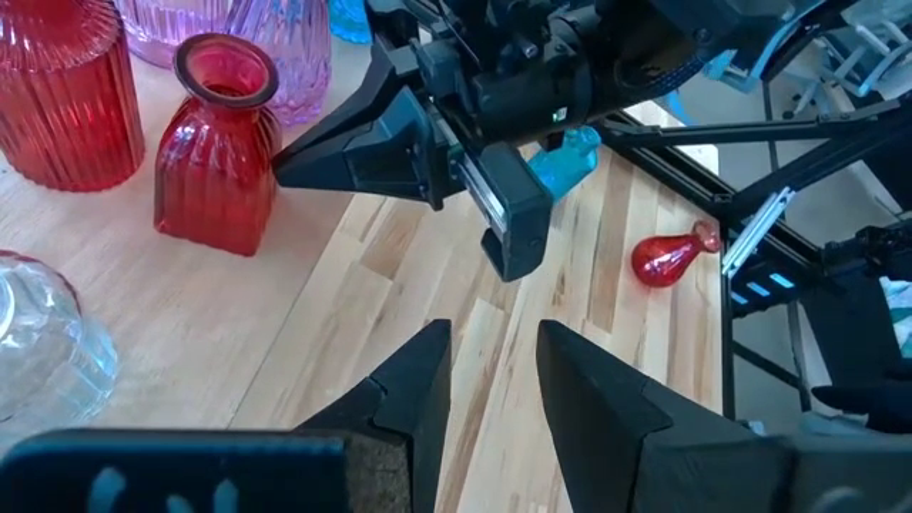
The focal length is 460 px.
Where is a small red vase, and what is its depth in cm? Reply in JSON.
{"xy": [663, 255], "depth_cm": 58.2}
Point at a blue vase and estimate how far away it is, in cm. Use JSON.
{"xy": [562, 166], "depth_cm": 53.3}
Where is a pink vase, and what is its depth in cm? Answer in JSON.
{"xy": [282, 23], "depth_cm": 25.6}
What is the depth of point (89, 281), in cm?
22.2
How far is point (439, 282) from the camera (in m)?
0.48
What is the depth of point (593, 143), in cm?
51.6
